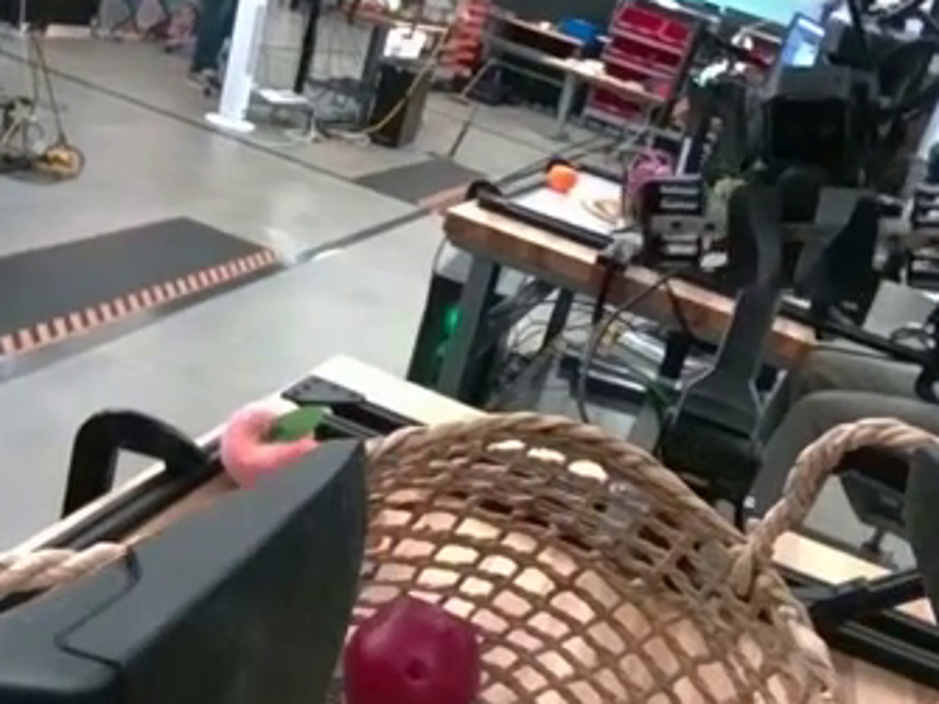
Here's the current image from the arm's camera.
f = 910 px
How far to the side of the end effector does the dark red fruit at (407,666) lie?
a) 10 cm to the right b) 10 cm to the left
b) 10 cm to the left
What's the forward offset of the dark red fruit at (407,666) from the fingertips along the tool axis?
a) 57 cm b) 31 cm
b) 31 cm
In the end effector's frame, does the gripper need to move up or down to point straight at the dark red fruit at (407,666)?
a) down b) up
a) down
